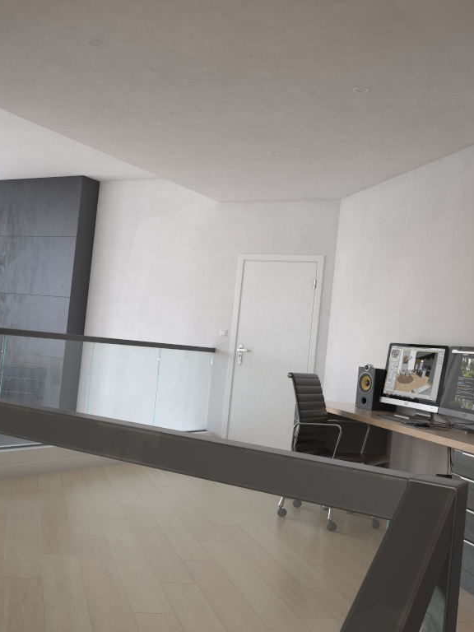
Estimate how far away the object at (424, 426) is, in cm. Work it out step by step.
Edge pixels: (406, 424), (450, 428)
Real size ≈ 28.0 cm
Size in pixels = √((450 − 406)² + (428 − 424)²) = 44 px
Focal length ≈ 730 px
Distance from the camera = focal length × real size ÷ size in pixels = 730 × 28.0 ÷ 44 = 464.5 cm
